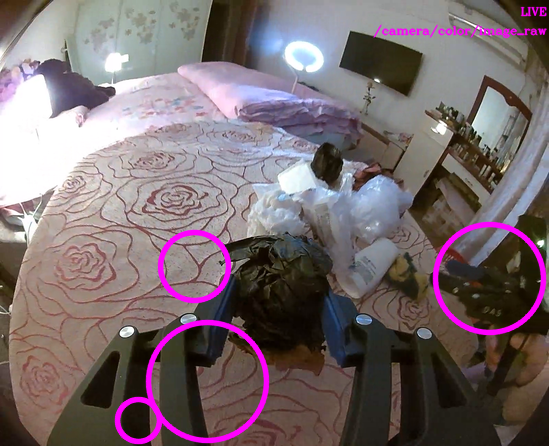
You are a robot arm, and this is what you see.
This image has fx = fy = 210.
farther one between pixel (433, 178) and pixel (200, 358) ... pixel (433, 178)
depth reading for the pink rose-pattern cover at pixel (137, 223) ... 7.7 in
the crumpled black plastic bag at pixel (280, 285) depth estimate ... 4.0 in
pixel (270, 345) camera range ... 4.1 in
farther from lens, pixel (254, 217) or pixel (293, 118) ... pixel (293, 118)
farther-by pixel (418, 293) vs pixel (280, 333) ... 3.8 in
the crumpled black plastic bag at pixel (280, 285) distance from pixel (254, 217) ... 4.0 in
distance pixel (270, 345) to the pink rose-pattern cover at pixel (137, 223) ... 7.3 in
